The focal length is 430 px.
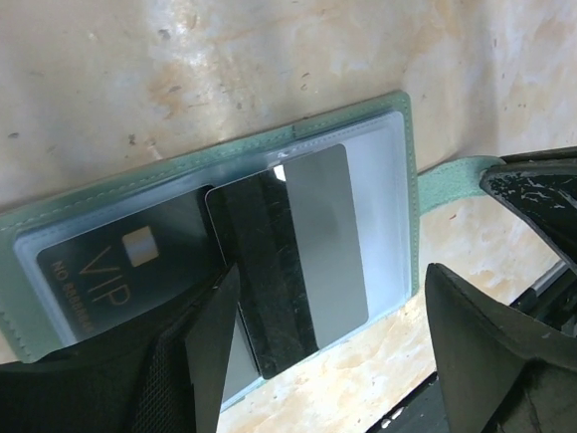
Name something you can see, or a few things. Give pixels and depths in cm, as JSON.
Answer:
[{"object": "black VIP card", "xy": [101, 279], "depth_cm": 13.3}]

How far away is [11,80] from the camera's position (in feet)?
0.370

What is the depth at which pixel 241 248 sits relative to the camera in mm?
152

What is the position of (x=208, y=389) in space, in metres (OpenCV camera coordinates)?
(-0.021, 0.045, 0.114)

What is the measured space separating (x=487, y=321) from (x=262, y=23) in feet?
0.365

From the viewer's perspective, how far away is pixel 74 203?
127 millimetres

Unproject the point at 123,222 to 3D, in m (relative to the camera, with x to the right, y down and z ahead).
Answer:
(-0.048, 0.002, 0.132)

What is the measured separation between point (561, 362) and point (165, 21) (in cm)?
12.7

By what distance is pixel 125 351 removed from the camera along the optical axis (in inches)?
3.07

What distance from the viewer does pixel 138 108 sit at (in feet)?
0.424

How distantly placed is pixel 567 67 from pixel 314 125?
7.14 inches

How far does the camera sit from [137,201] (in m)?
0.133

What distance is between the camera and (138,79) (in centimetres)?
12.7

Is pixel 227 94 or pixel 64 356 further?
pixel 227 94

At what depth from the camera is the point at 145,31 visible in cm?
12.4

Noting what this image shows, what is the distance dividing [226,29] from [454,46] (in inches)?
4.24

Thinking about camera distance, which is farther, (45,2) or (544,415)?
(45,2)

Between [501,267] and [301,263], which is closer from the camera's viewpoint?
[301,263]
